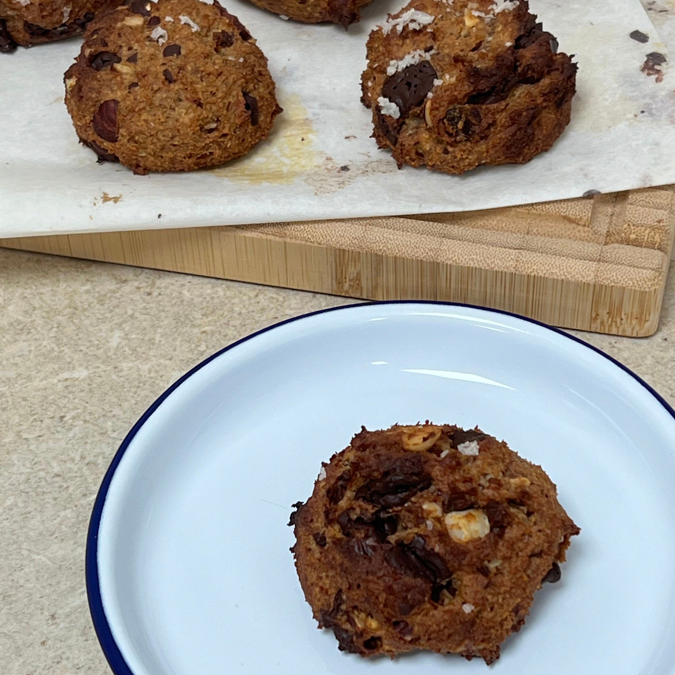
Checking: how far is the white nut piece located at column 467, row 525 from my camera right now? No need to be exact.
About 34 centimetres
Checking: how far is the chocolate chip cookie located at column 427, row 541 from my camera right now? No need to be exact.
About 34 centimetres
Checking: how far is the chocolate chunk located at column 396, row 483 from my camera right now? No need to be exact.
About 35 centimetres
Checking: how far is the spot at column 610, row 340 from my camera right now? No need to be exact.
About 45 centimetres
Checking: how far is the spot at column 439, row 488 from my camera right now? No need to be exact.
About 35 centimetres
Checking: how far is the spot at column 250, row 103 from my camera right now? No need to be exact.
About 49 centimetres
